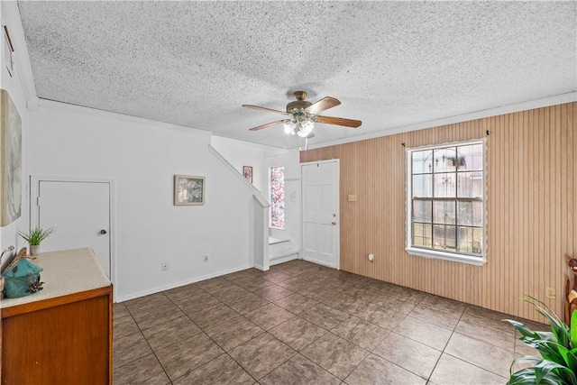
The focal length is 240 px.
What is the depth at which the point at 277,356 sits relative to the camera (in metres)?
2.22

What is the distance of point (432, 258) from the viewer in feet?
11.7

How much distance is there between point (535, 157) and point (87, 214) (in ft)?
18.0

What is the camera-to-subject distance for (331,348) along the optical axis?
234 centimetres

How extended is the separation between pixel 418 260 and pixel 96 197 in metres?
4.65

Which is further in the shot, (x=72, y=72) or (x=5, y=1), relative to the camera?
(x=72, y=72)

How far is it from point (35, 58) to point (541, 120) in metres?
5.01

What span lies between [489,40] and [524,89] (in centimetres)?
132

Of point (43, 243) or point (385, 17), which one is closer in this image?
point (385, 17)

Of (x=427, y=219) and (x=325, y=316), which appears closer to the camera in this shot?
(x=325, y=316)

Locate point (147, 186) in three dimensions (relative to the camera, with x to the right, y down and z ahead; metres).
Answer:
(-2.09, -0.09, 3.59)

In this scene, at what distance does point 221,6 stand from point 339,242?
13.7 ft

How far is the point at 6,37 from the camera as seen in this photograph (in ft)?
5.09

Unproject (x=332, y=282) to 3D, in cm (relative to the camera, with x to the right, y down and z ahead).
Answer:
(73, 151, 405)

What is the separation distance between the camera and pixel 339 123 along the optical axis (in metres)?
2.62

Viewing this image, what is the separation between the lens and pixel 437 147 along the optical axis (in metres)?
3.54

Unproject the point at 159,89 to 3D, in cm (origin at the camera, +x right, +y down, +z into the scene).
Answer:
(-137, -109, 256)

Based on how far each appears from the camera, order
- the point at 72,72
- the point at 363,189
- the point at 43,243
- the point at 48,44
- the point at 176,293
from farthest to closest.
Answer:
1. the point at 363,189
2. the point at 176,293
3. the point at 43,243
4. the point at 72,72
5. the point at 48,44

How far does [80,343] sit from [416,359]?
2.54 metres

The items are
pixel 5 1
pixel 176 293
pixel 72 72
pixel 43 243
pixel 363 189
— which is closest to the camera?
pixel 5 1

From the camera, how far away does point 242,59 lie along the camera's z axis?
1954 mm

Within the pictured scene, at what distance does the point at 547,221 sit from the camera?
274cm

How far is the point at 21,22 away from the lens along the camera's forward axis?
1542 millimetres
